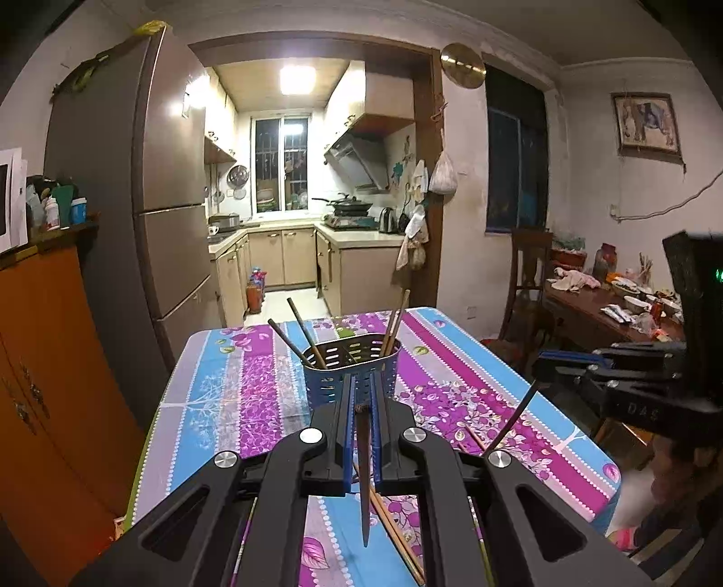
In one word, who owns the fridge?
Unknown
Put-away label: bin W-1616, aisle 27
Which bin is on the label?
Bin W-1616
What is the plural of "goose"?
The plural of "goose" is "geese".
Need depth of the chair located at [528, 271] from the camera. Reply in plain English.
Estimated at 6 ft.
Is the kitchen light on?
Yes, it's on.
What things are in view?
There is a table with a colorful cloth, a blue basket, chopsticks, a fridge, an orange cabinet, a wooden chair, a framed picture and a kitchen with cabinets.
